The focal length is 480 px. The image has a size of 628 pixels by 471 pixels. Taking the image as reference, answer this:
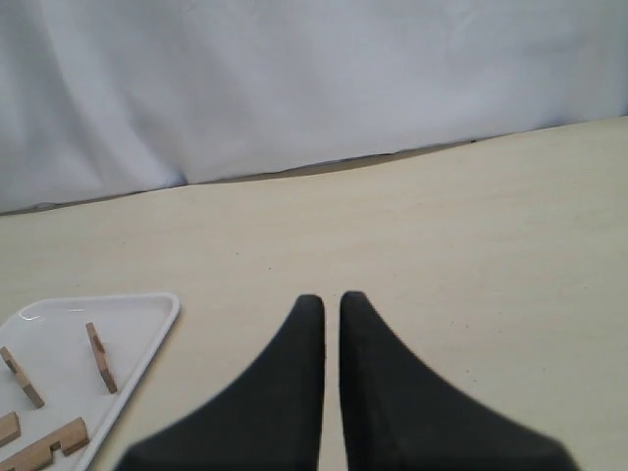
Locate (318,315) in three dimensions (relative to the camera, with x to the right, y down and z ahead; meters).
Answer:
(0.001, 0.021, 0.103)

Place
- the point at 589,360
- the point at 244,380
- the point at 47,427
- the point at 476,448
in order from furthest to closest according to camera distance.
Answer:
1. the point at 47,427
2. the point at 589,360
3. the point at 244,380
4. the point at 476,448

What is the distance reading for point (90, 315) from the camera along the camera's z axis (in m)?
0.50

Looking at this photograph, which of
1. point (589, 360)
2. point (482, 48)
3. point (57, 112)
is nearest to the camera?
point (589, 360)

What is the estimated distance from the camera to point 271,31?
0.61 m

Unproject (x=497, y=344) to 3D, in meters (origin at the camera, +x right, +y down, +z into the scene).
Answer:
(0.138, 0.097, 0.365)

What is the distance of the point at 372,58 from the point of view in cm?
62.6

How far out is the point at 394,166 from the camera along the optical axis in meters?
0.68

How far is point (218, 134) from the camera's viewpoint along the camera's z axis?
0.70 meters

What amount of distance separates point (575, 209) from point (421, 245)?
162mm

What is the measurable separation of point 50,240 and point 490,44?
0.65 metres

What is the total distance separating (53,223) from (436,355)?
0.61 meters

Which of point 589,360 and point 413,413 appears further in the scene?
point 589,360

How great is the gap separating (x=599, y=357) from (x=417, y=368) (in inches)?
12.75

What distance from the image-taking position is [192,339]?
1.436 ft

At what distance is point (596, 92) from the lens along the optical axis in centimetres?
66.2

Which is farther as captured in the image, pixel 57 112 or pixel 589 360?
pixel 57 112

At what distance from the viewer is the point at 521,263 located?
0.44m

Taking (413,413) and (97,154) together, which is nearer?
(413,413)

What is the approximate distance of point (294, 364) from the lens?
0.270 ft

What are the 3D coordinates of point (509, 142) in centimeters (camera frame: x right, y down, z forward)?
(27.0, -10.0, 66.7)

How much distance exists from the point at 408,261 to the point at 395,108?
0.26 m

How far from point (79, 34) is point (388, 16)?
402 millimetres
